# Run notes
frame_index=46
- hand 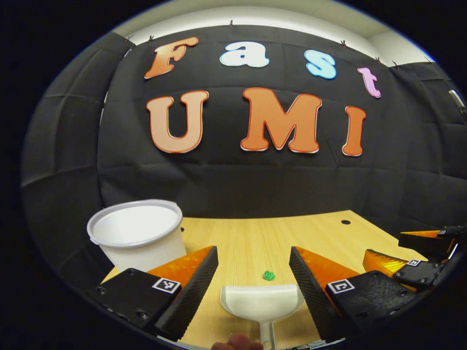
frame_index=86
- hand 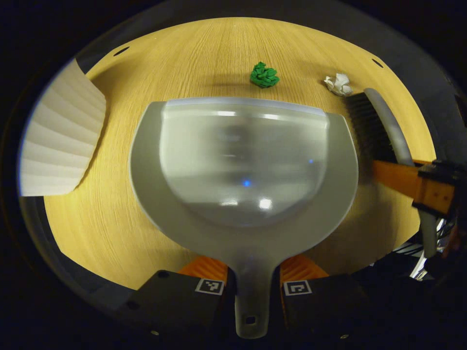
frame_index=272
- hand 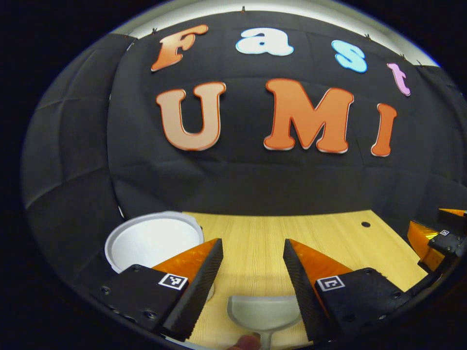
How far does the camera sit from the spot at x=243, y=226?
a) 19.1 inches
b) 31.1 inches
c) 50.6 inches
a) 19.1 inches
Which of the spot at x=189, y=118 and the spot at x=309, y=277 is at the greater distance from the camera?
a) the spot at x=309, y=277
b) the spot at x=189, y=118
b) the spot at x=189, y=118
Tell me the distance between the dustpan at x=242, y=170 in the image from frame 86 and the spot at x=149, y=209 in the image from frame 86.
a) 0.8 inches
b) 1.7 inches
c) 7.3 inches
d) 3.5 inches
d) 3.5 inches
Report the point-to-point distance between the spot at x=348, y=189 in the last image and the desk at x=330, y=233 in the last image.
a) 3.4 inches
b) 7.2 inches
b) 7.2 inches
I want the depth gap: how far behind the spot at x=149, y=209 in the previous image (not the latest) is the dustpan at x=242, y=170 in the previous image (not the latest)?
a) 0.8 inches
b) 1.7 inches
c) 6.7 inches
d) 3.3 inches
b) 1.7 inches
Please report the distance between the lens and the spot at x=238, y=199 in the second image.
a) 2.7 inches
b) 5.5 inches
b) 5.5 inches
